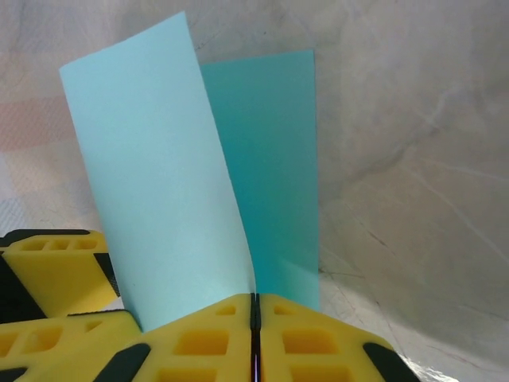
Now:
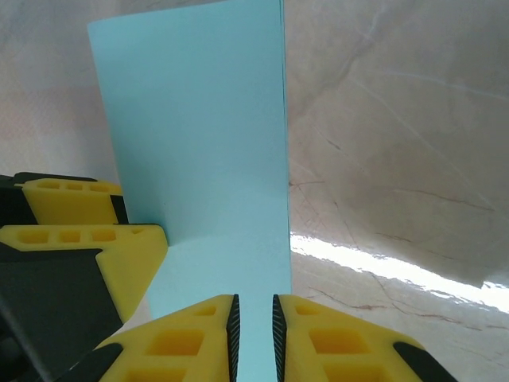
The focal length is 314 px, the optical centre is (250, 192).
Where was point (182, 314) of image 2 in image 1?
on the gripper
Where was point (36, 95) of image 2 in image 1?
[40, 127]
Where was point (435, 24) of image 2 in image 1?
out of view
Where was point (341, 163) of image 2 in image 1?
[387, 261]
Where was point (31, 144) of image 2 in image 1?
[38, 173]
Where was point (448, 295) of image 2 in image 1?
out of view
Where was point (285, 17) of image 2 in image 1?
[317, 82]
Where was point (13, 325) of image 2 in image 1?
out of view
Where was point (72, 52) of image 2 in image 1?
hidden
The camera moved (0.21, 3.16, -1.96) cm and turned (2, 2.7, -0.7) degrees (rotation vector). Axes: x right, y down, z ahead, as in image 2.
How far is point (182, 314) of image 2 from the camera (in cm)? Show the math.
Match in image 1: it moves with the camera, so can't triangulate
Depth ~ 7.5 cm
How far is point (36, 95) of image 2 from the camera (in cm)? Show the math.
Match in image 1: (40, 127)
Lens distortion: small
With the camera's turn undone = (40, 127) rotated by (-2, -2.7, 0.7) degrees = (20, 134)
Shift in y = 134 - 95 = 39 px
Pixels from centre = 134 - 192 = -58 px
Depth = (focal length * move down - pixels from centre * move ahead) / shift = (314 * 3.16 - (-58) * (-1.96)) / 39 = (992.24 - 113.68) / 39 = 878.56 / 39 = 22.5 cm
